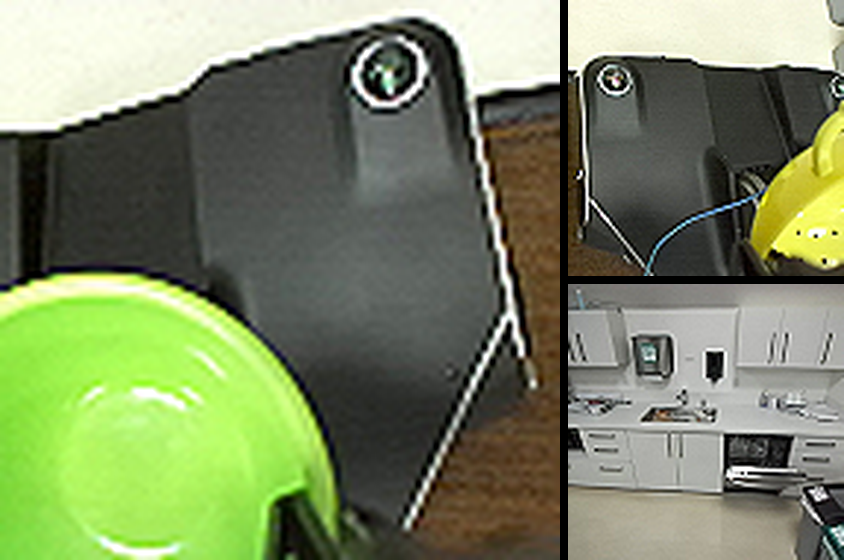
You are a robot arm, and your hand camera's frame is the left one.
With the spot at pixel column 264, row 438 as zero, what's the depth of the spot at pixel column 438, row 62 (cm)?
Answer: Roughly 24.4 cm.
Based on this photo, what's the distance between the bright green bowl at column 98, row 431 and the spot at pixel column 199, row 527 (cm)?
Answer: I'd say 4.5 cm.
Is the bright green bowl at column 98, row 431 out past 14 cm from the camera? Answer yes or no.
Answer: yes
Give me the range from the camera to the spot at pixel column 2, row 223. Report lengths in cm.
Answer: Depth: 52.0 cm.
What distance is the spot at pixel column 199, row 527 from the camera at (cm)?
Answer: 16.4 cm, roughly.
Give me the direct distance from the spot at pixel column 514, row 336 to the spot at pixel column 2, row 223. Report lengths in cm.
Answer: About 47.0 cm.
